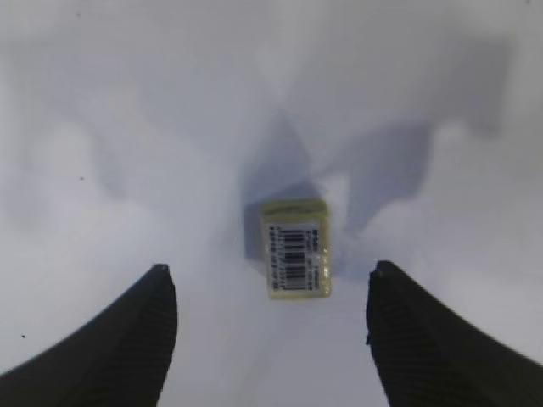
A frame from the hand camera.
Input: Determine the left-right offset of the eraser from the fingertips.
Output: right 0.9 centimeters
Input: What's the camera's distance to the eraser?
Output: 13.6 centimeters
